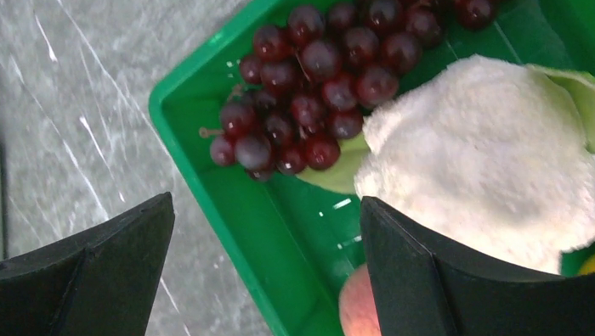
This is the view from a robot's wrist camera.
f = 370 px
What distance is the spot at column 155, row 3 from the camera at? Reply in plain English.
29.2 centimeters or so.
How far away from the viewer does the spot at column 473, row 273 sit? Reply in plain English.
Roughly 7.0 centimeters from the viewpoint.
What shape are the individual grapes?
Round, like small balls
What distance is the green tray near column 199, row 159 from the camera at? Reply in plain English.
Somewhere near 24.2 centimeters.
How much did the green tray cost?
Can't tell from the photo
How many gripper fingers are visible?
There are two gripper fingers visible.
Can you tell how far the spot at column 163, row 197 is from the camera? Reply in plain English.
Its depth is about 13.9 centimeters.
